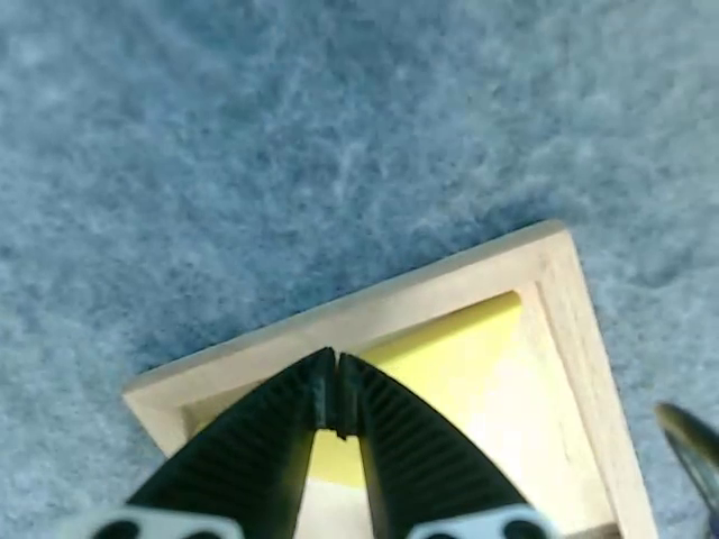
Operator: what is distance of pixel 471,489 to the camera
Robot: About 8 cm.
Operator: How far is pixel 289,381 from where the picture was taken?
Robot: About 11 cm.
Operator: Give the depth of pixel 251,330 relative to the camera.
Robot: About 13 cm.
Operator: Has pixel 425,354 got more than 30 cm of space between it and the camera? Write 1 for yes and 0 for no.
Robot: 0
